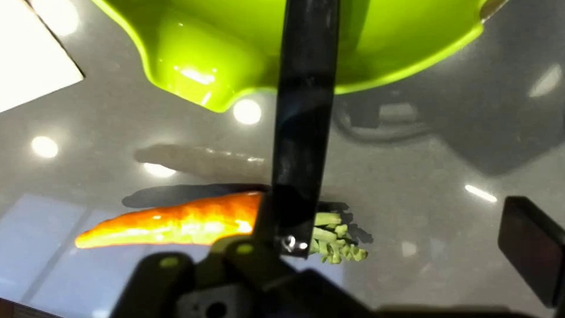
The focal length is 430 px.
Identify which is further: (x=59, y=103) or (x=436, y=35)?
(x=59, y=103)

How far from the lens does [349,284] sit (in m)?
0.389

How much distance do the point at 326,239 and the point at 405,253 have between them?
0.078 metres

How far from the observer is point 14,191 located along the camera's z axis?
0.375 m

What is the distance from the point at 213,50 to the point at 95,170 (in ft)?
0.682

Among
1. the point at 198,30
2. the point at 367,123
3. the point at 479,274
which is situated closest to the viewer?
the point at 198,30

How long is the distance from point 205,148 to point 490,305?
28.9 cm

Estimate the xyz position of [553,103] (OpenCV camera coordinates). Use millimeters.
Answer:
(164, -34, 249)

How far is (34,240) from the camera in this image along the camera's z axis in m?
0.414

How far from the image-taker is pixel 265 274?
104 millimetres

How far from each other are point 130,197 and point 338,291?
29.8 centimetres

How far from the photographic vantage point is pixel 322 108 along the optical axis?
0.154 m

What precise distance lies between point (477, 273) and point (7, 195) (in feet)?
1.318

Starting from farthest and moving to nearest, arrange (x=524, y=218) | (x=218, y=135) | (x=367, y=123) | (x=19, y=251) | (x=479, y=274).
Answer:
1. (x=19, y=251)
2. (x=479, y=274)
3. (x=218, y=135)
4. (x=367, y=123)
5. (x=524, y=218)

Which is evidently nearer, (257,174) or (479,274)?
(257,174)

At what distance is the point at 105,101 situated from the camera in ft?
0.990

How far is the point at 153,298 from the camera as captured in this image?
3.79 inches

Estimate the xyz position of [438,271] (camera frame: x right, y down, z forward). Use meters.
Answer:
(0.134, 0.097, 0.359)

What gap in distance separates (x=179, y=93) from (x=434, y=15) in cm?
10.8

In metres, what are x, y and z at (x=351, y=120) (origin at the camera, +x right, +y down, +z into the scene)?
(0.046, -0.025, 0.280)

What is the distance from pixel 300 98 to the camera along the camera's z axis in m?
0.152

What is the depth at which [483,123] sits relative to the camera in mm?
265

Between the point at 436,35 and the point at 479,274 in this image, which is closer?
the point at 436,35
